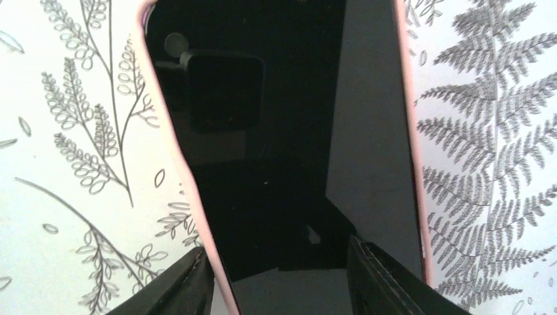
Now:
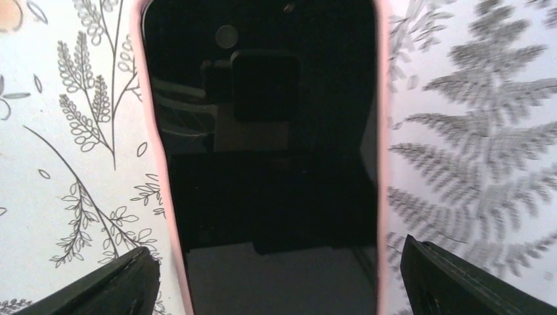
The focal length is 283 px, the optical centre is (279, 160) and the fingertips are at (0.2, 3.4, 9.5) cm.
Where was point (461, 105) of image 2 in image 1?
[470, 73]
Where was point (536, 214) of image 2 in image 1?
[544, 165]
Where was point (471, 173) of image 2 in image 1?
[485, 138]
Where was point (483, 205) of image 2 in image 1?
[499, 166]
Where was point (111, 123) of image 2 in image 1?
[120, 155]
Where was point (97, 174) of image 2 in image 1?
[113, 216]
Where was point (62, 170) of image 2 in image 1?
[70, 219]
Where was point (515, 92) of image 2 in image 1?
[513, 52]
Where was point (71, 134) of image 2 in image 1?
[75, 177]
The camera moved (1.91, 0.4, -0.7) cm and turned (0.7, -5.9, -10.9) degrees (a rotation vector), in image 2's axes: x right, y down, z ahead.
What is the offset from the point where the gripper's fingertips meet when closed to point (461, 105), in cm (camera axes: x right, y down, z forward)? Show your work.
In image 1: (470, 73)
Lens distortion: small
Corrected for the turn = (470, 73) rotated by (-0.7, 5.9, 10.9) degrees = (529, 113)
Shift in x = 529 - 461 = 68 px
Pixels from centre = 529 - 279 = 250 px
Depth = (focal length * move right - pixels from centre * move ahead) / shift = (283 * 1.91 - 250 * (-0.7)) / 68 = (540.53 - (-175)) / 68 = 715.53 / 68 = 10.5 cm
Right of the camera = (x - centre x) * depth / focal length = (461 - 279) * 10.5 / 283 = 6.8 cm
Down from the camera = (y - centre y) * depth / focal length = (105 - 160) * 10.5 / 283 = -2.0 cm
Offset = (right, down, depth) - fingertips = (6.8, -2.0, 10.5) - (0.2, 3.4, 9.5) = (6.6, -5.4, 1.0) cm
If I closed now, would that point be between the fingertips? no
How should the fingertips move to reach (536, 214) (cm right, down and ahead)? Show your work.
In image 1: (544, 165)
Lens distortion: small
Corrected for the turn = (544, 165) rotated by (-0.7, 5.9, 10.9) degrees = (598, 228)
Shift in x = 598 - 536 = 62 px
Pixels from centre = 598 - 279 = 319 px
Depth = (focal length * move right - pixels from centre * move ahead) / shift = (283 * 1.91 - 319 * (-0.7)) / 62 = (540.53 - (-223.3)) / 62 = 763.83 / 62 = 12.3 cm
Right of the camera = (x - centre x) * depth / focal length = (536 - 279) * 12.3 / 283 = 11.2 cm
Down from the camera = (y - centre y) * depth / focal length = (214 - 160) * 12.3 / 283 = 2.3 cm
Offset = (right, down, depth) - fingertips = (11.2, 2.3, 12.3) - (0.2, 3.4, 9.5) = (11.0, -1.1, 2.8) cm
If I closed now, would that point be between the fingertips? no
